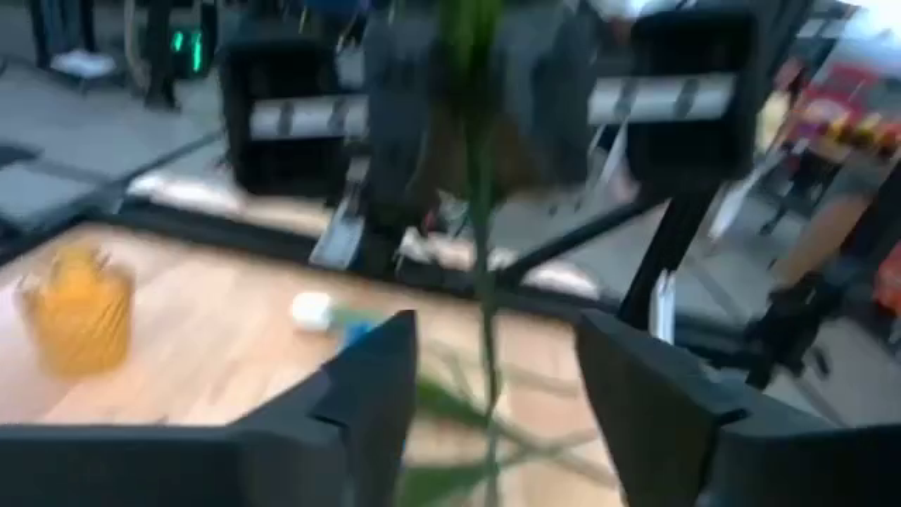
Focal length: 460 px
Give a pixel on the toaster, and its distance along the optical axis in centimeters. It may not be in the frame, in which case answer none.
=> none
What's the real length of the yellow vase at <78, 310>, longest dimension? It may not be in the frame, in which case answer none.
=> around 10.8 cm
